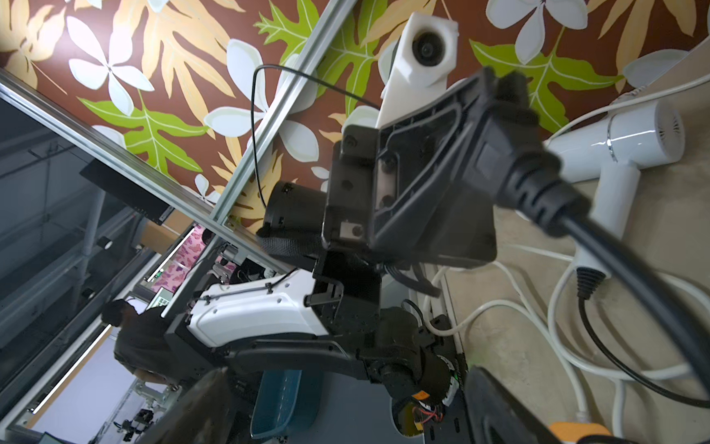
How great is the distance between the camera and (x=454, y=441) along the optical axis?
0.338 m

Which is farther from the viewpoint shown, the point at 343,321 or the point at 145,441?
the point at 343,321

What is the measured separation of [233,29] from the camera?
1.445ft

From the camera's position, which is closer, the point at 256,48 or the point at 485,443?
the point at 485,443

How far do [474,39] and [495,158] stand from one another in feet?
1.499

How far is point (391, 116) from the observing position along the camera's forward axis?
188 mm

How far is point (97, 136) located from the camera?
1.755ft

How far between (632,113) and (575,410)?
0.307 metres

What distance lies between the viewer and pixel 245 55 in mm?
459

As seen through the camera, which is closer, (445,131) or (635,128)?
(445,131)

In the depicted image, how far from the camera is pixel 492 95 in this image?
8.8 centimetres

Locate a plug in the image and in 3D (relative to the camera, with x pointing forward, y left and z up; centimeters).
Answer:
[501,162], at (8.0, -4.1, 1.5)

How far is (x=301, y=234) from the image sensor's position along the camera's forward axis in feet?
0.732

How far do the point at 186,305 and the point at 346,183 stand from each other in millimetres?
293

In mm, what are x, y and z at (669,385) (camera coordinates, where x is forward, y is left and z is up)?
(239, -264, -128)

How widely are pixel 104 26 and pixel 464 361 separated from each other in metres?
0.757

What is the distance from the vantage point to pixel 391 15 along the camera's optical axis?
42.5 cm

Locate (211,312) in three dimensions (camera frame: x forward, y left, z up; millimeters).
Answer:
(318, 171, -101)
